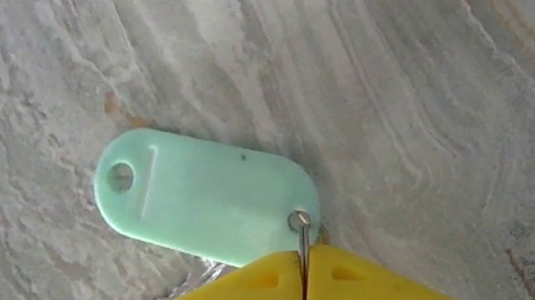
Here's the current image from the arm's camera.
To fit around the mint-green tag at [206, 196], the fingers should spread 2.2 cm.
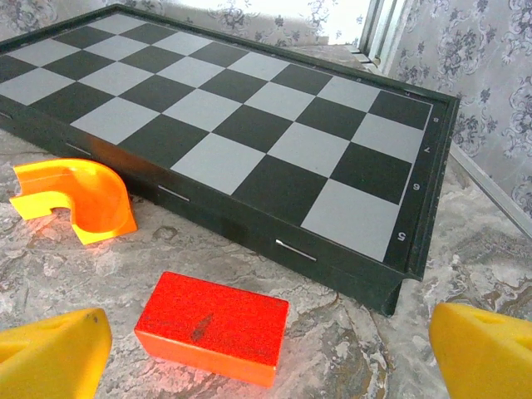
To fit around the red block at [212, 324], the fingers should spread 3.7 cm.
